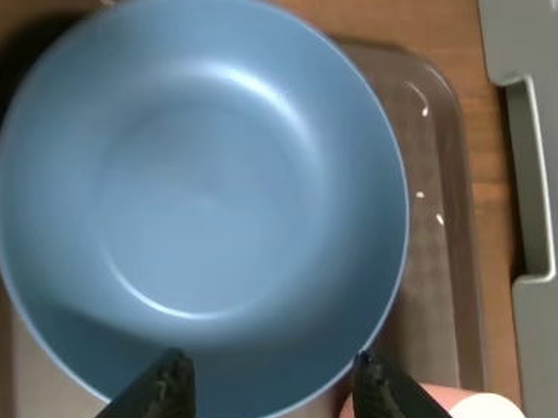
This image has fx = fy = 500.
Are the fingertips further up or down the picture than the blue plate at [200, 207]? down
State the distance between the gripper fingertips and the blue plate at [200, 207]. ~18 cm
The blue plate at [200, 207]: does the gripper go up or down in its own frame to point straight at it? down
